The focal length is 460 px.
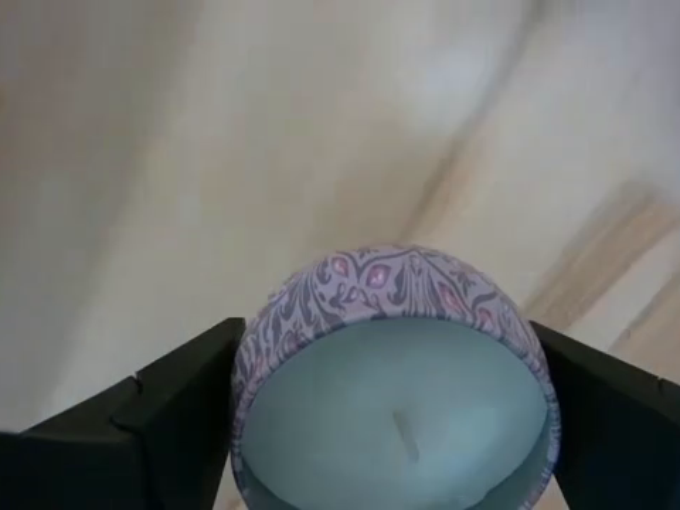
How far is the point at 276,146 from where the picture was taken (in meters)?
0.14

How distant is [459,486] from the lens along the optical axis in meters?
0.09

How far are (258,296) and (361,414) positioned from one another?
7.9 centimetres

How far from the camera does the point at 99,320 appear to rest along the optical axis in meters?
0.15

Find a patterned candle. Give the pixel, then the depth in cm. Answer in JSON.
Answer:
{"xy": [395, 383], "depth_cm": 8.1}

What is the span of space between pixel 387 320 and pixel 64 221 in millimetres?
119

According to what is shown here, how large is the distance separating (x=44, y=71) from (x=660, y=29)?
0.588ft

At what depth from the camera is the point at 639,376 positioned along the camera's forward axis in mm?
76

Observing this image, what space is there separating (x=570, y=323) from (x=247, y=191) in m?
0.12

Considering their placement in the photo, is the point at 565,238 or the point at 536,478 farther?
the point at 565,238

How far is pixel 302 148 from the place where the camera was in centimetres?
14.0

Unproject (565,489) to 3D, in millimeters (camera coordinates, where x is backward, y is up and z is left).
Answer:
(-85, -44, -42)

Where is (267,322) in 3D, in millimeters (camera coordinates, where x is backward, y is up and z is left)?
(-82, -12, 13)

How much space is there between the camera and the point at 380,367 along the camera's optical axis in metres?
0.08

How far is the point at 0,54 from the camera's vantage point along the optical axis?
129mm

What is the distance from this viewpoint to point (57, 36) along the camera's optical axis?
0.420ft

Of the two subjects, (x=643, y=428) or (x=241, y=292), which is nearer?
(x=643, y=428)
